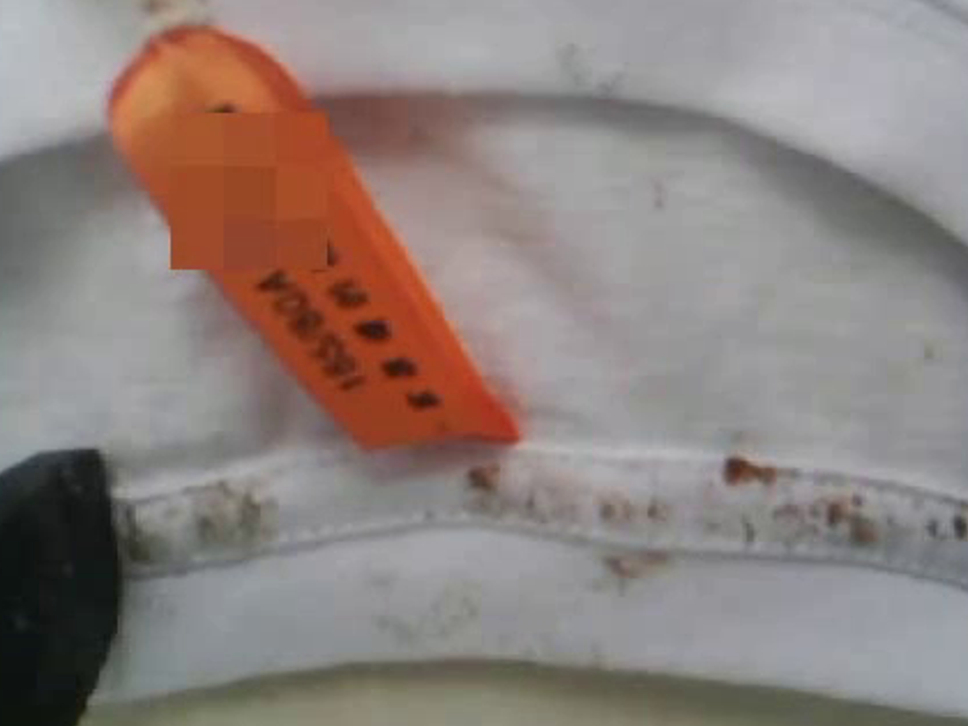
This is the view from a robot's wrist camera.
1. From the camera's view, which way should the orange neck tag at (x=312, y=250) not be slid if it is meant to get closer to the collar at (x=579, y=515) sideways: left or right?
left
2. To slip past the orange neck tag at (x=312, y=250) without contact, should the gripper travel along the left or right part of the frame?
right
